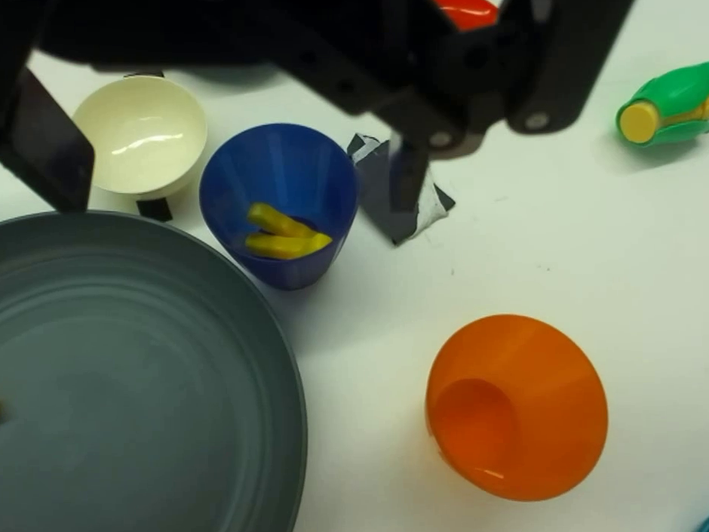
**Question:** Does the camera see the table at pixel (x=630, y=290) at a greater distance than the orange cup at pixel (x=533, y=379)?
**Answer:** yep

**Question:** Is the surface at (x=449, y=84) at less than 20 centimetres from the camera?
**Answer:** yep

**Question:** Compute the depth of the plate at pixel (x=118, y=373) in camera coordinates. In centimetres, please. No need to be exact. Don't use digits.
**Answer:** thirty-one centimetres

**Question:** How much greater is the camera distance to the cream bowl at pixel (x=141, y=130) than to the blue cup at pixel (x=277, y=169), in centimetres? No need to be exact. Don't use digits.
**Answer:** five centimetres

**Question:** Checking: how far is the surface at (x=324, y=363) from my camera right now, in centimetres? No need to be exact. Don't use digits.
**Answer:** thirty-two centimetres

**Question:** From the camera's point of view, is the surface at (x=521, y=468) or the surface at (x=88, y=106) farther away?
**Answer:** the surface at (x=88, y=106)

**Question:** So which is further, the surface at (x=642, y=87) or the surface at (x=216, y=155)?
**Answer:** the surface at (x=642, y=87)

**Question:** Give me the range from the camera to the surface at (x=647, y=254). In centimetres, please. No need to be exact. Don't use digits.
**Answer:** thirty-five centimetres

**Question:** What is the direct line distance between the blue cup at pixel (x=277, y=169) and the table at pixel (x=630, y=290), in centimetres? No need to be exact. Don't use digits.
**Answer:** twenty-three centimetres

